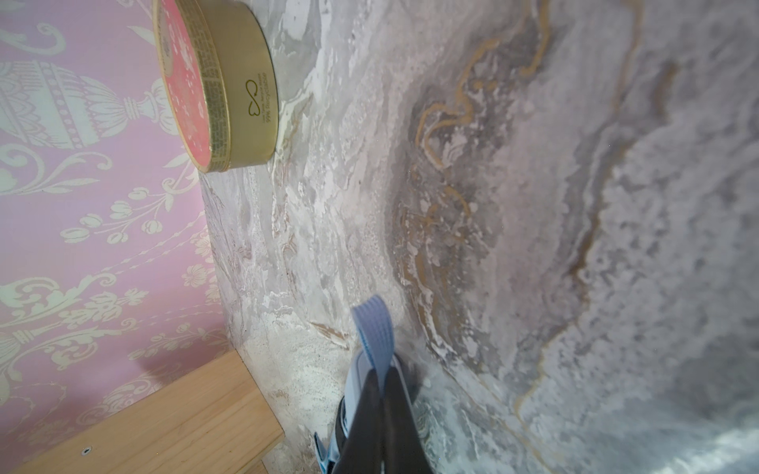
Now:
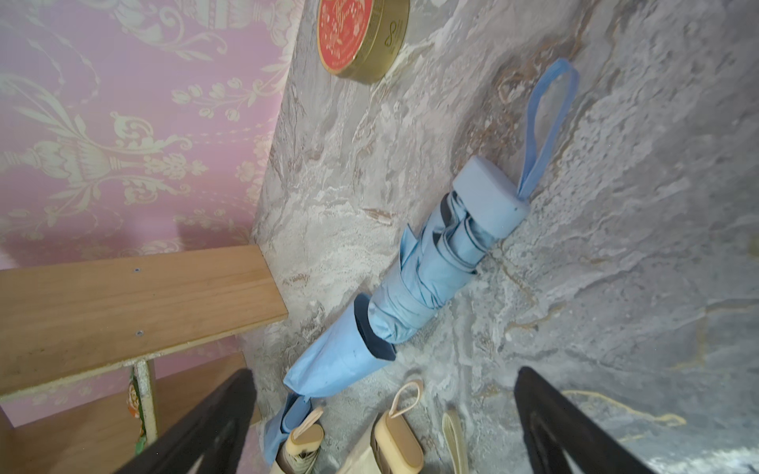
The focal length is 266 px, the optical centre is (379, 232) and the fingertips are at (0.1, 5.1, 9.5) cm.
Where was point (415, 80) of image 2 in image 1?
[309, 150]
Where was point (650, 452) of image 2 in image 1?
out of view
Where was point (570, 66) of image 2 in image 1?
[541, 81]
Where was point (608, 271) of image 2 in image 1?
out of view
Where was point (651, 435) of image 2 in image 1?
out of view
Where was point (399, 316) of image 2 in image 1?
out of view
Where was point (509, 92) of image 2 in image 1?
[442, 150]
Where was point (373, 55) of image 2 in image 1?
[240, 135]
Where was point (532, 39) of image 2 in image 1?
[450, 48]
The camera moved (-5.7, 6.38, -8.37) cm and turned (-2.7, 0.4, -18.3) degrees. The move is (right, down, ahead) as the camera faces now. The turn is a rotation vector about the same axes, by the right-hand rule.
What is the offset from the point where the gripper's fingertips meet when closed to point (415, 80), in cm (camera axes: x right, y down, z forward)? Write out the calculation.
Same point in image 1: (309, 150)
Lens distortion: small
Without the rotation = (309, 150) rotated by (2.7, -0.4, 18.3) degrees = (338, 118)
Shift in x = 338 - 415 = -77 px
Pixels from centre = 338 - 379 = -41 px
Depth = (focal length · move right - pixels from centre · move ahead) / shift = (266 · (-5.7) - (-41) · (-8.37)) / (-77) = (-1516.2 - 343.17) / (-77) = -1859.37 / (-77) = 24.1 cm
Right of the camera ≈ 3.3 cm
Down from the camera ≈ -12.8 cm
Offset = (right, down, depth) - fingertips = (3.3, -12.8, 24.1) - (0.1, 5.1, 9.5) = (3.2, -17.9, 14.6) cm
Between the fingers? no
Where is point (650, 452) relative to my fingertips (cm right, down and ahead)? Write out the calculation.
Same point in image 1: out of view, so can't triangulate
Depth ≈ 13.7 cm
Right of the camera ≈ 14.0 cm
Down from the camera ≈ 10.6 cm
Offset = (right, down, depth) - fingertips = (14.0, 10.6, 13.7) - (0.1, 5.1, 9.5) = (13.9, 5.5, 4.2) cm
Between the fingers? no
